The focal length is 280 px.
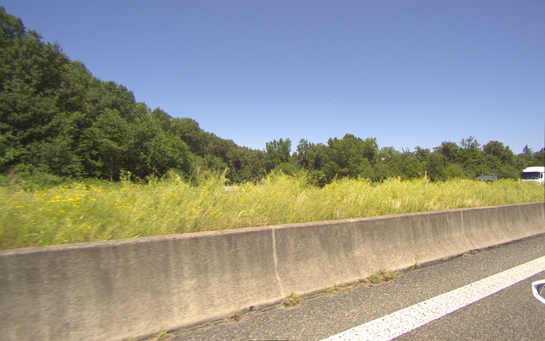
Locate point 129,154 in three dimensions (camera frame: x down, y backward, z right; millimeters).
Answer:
(-2973, -46887, -24353)

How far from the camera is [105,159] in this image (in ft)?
163

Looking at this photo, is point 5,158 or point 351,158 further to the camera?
point 351,158

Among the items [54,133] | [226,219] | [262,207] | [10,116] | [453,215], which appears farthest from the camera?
[54,133]

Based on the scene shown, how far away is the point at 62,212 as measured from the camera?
311cm

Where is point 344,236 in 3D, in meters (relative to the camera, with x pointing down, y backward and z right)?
(0.87, -3.95, 0.98)

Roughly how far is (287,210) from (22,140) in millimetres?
38239

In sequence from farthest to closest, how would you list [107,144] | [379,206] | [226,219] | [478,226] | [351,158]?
[351,158], [107,144], [478,226], [379,206], [226,219]

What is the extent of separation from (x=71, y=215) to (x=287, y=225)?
95.9 inches

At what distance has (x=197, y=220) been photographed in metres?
3.22

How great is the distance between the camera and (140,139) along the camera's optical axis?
155 feet

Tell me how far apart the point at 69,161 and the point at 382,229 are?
36107mm

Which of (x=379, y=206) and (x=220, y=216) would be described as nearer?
(x=220, y=216)

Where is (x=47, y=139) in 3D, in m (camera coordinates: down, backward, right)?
(-3.72, -33.14, -26.93)

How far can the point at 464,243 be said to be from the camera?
17.9ft

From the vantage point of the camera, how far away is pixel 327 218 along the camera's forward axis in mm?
3943

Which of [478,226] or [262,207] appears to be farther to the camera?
[478,226]

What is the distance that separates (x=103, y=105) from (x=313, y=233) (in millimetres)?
58784

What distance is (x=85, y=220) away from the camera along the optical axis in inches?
121

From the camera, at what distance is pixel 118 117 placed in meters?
43.6

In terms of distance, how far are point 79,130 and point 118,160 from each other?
32.2 feet

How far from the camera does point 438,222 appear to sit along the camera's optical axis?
534 centimetres

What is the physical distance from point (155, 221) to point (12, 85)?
4677 cm
